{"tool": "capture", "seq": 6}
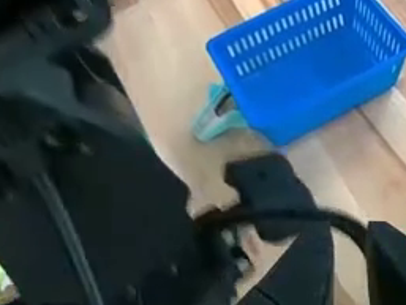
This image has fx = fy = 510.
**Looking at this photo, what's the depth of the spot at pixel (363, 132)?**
0.443 m

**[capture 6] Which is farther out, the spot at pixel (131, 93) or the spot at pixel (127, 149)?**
the spot at pixel (131, 93)

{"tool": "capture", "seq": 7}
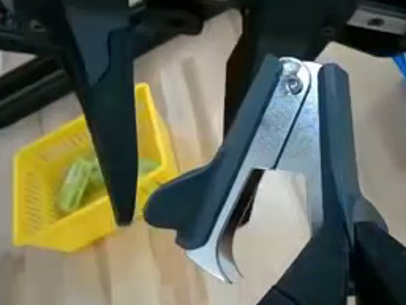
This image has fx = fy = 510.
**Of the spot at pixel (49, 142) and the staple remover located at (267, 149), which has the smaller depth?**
the staple remover located at (267, 149)

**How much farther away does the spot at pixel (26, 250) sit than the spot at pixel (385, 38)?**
0.356 m

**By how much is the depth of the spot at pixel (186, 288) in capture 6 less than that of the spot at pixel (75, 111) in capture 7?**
0.429 m

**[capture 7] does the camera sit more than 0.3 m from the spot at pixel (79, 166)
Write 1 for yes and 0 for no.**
1

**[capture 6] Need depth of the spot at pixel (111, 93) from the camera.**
0.169 m

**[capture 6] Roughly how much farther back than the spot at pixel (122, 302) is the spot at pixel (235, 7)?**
0.373 m

